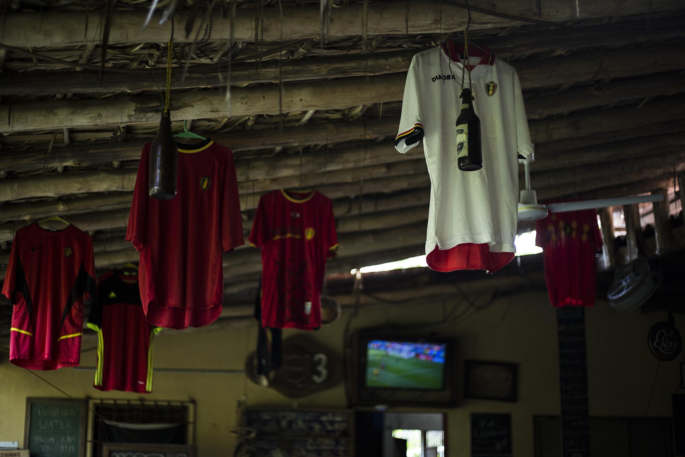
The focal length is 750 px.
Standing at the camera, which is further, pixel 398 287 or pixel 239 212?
pixel 398 287

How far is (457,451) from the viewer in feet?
29.5

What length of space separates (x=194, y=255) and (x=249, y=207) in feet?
6.65

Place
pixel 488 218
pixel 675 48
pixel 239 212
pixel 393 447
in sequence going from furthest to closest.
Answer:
pixel 393 447 → pixel 675 48 → pixel 239 212 → pixel 488 218

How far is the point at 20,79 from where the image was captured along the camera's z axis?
3.57m

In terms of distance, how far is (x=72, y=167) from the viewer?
484 cm

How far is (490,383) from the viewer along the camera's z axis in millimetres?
9164

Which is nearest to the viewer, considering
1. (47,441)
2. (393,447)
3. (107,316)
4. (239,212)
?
(239,212)

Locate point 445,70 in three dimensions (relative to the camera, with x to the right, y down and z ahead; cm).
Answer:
(47, -72, 341)

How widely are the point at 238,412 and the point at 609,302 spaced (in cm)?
453

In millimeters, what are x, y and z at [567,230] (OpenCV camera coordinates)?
(2010, 18, 6652)

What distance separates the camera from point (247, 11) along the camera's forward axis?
3434mm

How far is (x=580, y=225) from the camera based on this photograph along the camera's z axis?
6652mm

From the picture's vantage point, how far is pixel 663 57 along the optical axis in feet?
15.2

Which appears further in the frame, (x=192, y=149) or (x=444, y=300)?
(x=444, y=300)

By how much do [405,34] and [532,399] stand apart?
6.57 meters

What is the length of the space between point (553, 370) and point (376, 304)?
242 centimetres

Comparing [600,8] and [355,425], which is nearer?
[600,8]

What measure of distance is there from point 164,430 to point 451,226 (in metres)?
5.96

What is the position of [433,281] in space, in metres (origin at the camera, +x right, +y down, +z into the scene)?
(1.09, 0.64, 8.99)

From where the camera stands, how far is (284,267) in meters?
5.22

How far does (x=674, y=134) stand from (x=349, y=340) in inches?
174

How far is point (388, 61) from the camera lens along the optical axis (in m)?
4.00
